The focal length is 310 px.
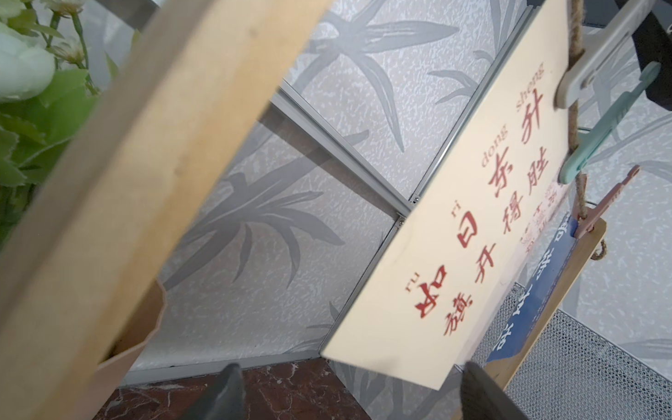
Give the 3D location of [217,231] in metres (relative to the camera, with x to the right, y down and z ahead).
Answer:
(-0.164, 0.028, 0.441)

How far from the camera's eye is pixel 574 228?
11.00 inches

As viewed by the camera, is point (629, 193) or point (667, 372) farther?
point (629, 193)

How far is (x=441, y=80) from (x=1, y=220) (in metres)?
0.665

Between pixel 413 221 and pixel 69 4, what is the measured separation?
0.210 meters

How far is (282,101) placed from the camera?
374mm

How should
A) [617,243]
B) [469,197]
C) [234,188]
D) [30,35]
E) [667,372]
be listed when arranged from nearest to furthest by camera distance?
1. [469,197]
2. [30,35]
3. [234,188]
4. [667,372]
5. [617,243]

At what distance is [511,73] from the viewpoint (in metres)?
0.102

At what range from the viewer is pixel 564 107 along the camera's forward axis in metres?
0.132

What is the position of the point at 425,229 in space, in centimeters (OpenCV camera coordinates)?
(3.0, 0.6, 10.1)

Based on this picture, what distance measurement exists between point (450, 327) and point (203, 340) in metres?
0.482

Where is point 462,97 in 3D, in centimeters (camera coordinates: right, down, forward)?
(30.4, -25.3, 71.8)

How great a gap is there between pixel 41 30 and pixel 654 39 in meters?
0.328

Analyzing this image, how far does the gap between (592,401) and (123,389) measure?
71.1 cm

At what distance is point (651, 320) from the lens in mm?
504

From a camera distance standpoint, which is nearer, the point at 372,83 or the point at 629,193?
the point at 372,83

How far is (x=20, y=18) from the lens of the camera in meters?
0.154

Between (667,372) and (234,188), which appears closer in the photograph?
(234,188)

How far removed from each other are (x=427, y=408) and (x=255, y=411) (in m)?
0.379

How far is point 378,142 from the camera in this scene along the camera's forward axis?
590mm

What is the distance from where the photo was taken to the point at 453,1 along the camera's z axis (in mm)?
545

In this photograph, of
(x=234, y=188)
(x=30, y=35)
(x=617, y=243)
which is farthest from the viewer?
(x=617, y=243)

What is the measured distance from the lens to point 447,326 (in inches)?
5.37
